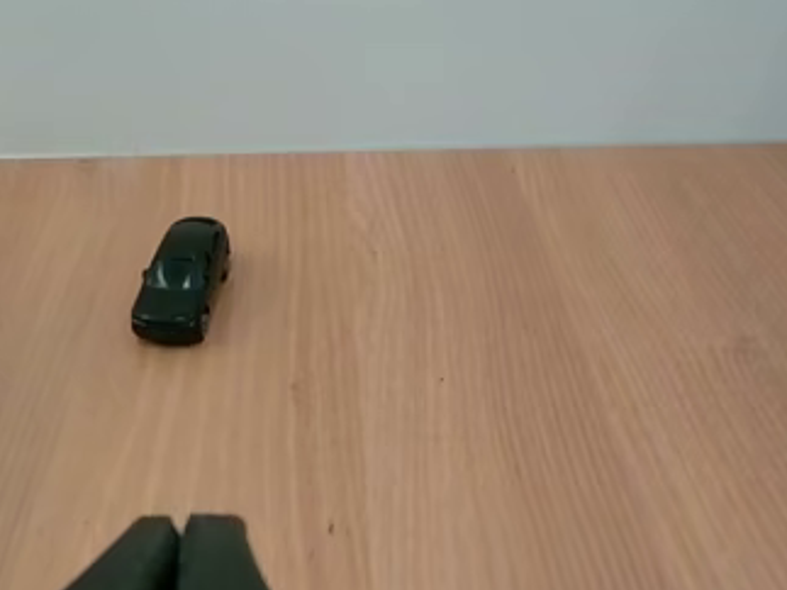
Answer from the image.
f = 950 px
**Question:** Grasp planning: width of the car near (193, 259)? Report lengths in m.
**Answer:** 0.029 metres

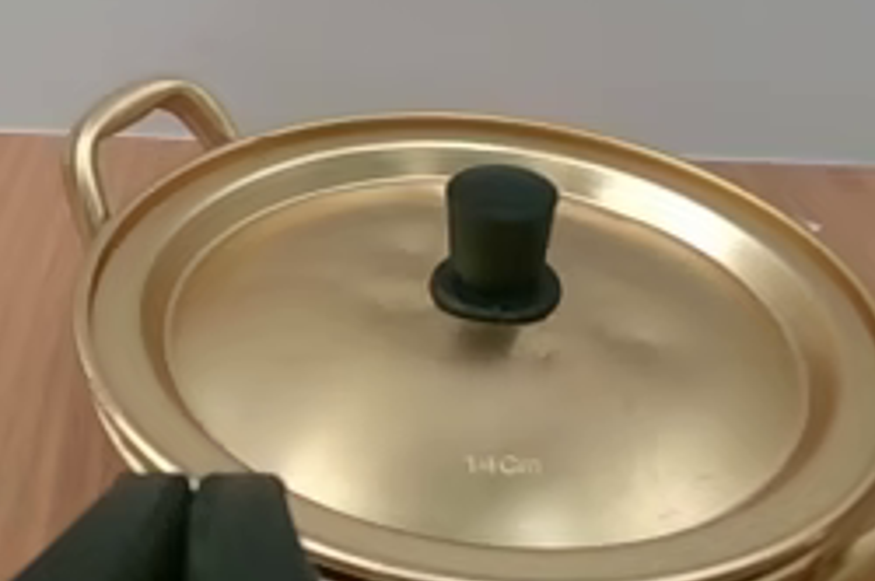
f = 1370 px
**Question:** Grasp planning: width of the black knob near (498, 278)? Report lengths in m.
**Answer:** 0.019 metres

